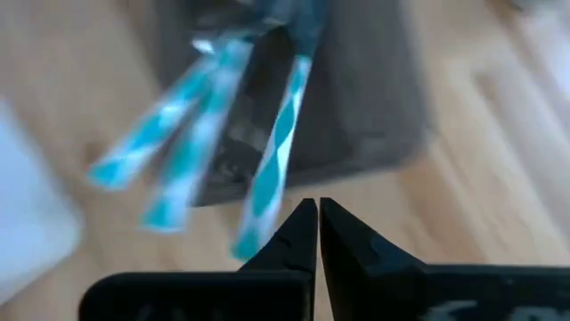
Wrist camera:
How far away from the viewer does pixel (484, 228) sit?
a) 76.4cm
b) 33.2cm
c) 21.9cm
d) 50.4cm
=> c
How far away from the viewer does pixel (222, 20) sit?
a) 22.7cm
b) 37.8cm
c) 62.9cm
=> a
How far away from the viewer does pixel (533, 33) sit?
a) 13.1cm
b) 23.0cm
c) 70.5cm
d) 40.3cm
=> b
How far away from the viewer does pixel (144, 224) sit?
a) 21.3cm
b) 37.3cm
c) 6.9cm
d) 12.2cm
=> a
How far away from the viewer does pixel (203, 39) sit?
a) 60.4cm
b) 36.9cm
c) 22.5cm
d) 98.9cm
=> c
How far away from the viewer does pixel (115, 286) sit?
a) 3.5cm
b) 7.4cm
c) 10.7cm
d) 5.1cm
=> a
